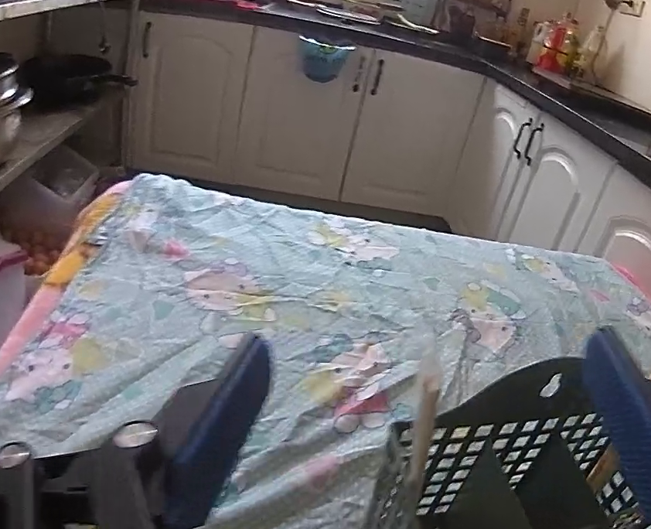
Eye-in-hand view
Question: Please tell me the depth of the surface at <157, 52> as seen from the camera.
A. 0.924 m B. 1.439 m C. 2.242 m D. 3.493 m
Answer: B

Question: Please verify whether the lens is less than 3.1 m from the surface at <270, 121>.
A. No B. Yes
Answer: B

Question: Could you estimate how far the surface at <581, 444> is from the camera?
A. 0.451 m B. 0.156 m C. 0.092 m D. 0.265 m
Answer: D

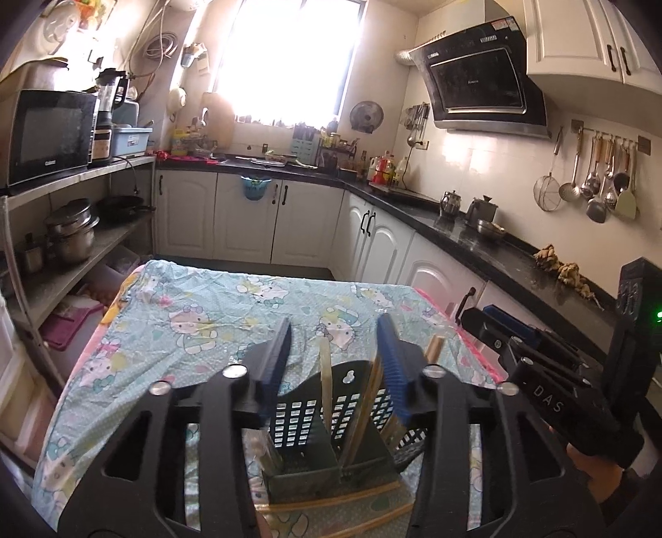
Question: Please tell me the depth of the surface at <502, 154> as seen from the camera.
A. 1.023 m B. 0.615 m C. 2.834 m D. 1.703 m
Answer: A

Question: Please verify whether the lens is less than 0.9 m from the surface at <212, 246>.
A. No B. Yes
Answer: A

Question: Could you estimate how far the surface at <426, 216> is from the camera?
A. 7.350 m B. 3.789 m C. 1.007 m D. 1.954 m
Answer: C

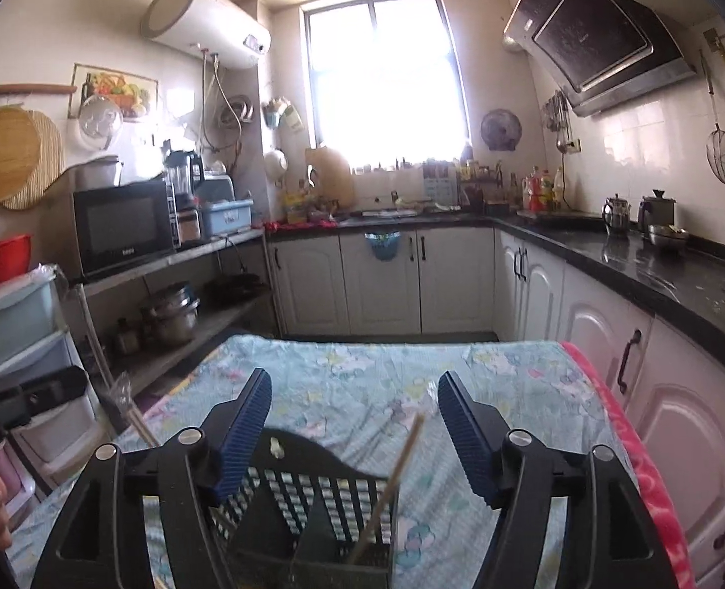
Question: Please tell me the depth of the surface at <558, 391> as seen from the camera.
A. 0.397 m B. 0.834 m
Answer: A

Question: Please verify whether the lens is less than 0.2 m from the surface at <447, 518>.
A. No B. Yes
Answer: A

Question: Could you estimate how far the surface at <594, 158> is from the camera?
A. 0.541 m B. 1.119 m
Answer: B

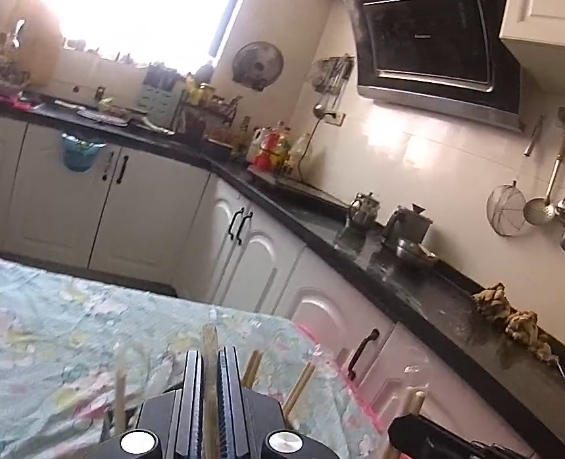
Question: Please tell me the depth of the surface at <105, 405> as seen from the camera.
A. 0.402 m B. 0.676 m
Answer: A

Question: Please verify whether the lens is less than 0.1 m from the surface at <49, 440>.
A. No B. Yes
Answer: A

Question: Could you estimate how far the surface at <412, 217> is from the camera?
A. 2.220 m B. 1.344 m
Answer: B

